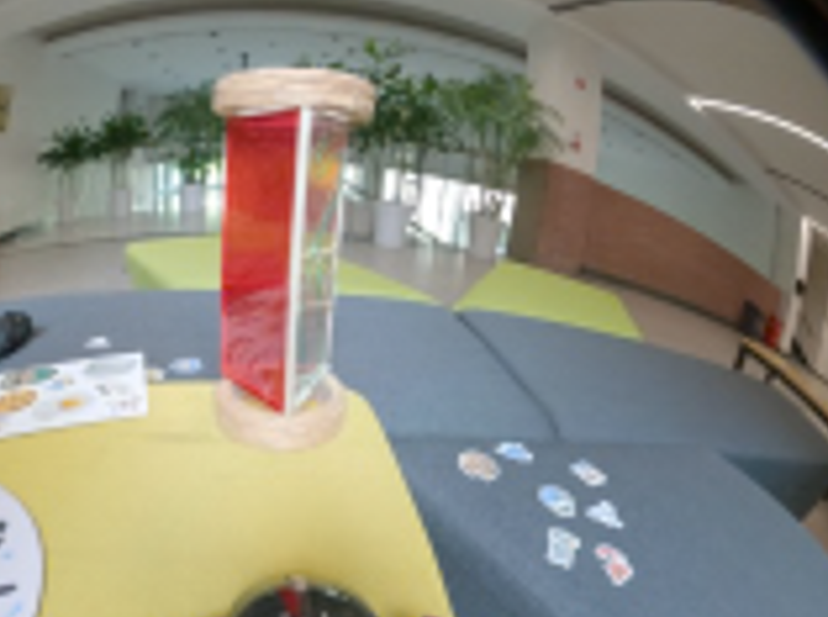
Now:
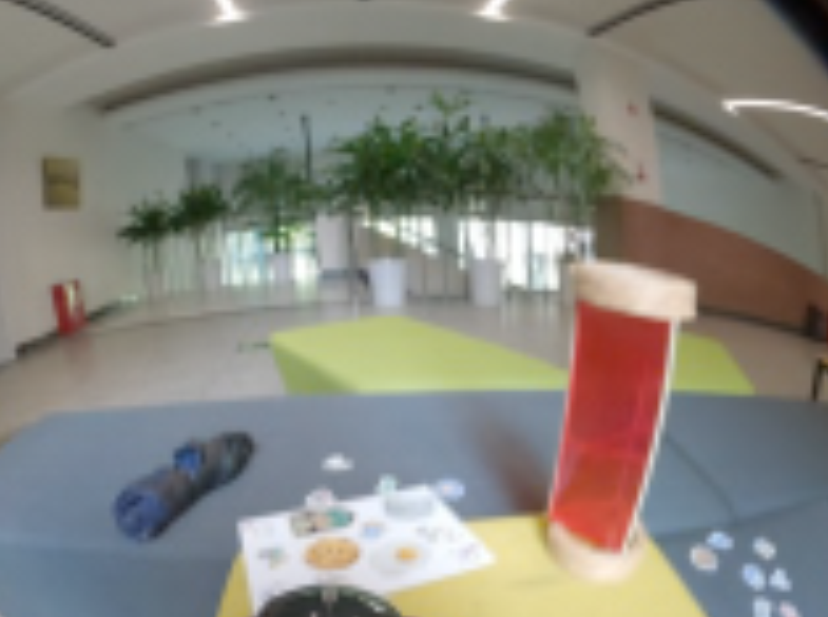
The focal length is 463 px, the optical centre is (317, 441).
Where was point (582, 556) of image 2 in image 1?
[240, 414]
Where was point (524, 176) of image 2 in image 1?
[449, 128]
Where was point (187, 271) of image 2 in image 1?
[101, 197]
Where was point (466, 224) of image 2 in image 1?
[383, 169]
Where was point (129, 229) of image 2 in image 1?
[49, 154]
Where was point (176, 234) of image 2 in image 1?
[95, 161]
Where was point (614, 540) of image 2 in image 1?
[273, 395]
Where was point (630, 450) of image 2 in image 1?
[270, 275]
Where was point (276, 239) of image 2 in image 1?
[192, 170]
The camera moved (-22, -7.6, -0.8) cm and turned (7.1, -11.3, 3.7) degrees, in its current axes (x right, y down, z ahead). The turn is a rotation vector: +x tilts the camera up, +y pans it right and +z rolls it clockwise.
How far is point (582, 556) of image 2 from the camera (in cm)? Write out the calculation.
Same point in image 1: (240, 414)
Lens distortion: too large to triangulate
Estimated depth ≈ 34.3 cm
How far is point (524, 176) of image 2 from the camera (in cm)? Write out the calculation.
Same point in image 1: (449, 128)
Lens distortion: too large to triangulate
Estimated depth ≈ 330.1 cm
